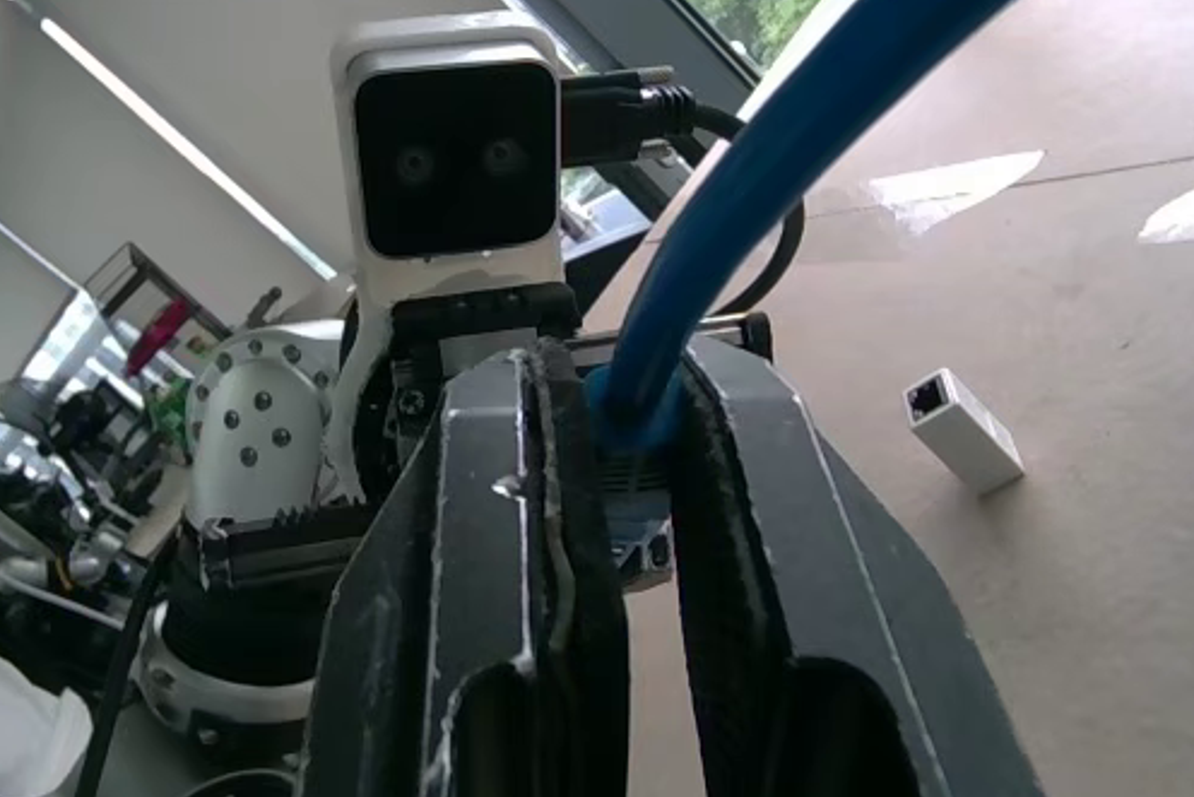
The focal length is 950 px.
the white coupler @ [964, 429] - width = 2.1 centimeters
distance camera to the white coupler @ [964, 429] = 28.1 centimeters
